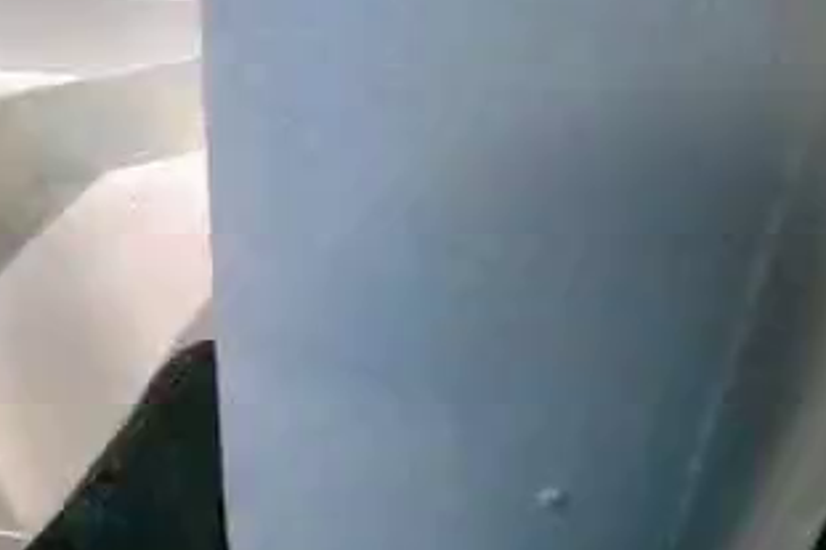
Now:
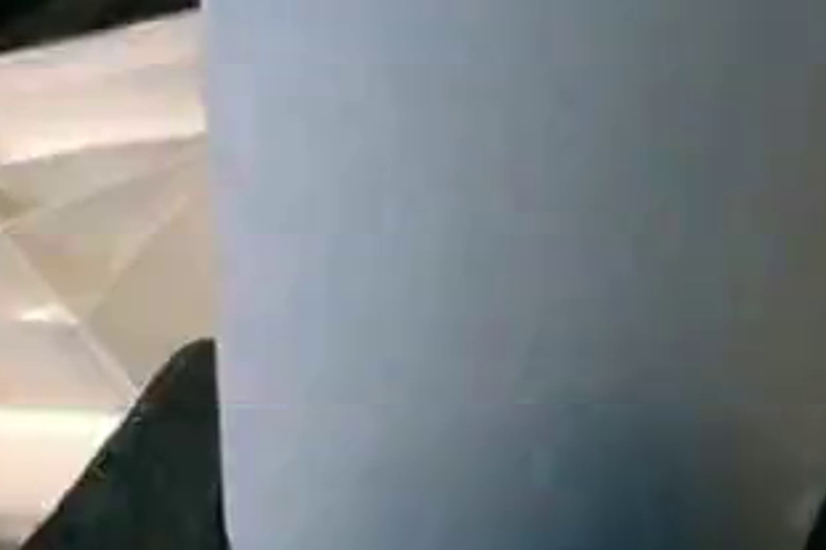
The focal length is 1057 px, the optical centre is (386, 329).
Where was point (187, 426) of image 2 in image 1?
on the gripper
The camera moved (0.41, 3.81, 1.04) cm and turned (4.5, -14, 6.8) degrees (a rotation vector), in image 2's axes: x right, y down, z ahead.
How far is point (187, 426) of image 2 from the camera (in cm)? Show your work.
Match in image 1: it moves with the camera, so can't triangulate
Depth by eye: about 8.2 cm
